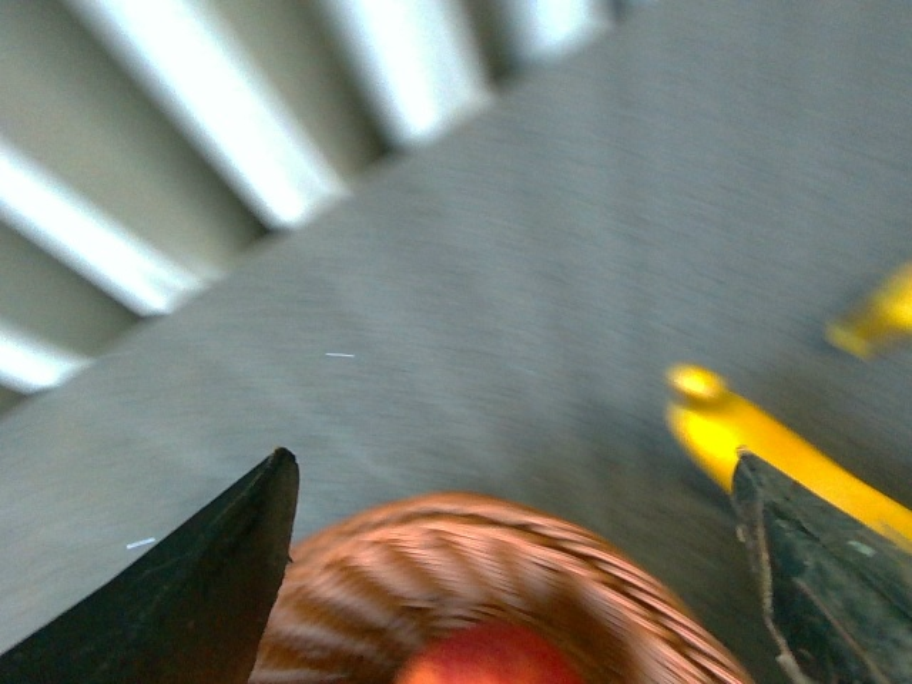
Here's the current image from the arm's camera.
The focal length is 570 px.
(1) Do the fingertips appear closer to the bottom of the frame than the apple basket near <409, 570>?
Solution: No
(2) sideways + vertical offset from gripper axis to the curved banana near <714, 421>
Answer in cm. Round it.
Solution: 10 cm right, 7 cm down
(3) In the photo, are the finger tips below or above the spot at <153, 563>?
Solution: Above
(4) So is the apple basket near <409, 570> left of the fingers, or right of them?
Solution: Left
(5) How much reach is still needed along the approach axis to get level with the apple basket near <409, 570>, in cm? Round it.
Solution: About 9 cm
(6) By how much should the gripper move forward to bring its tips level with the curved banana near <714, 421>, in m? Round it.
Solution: About 0.11 m
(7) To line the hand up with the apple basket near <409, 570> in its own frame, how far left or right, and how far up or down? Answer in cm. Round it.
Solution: 3 cm left, 14 cm down
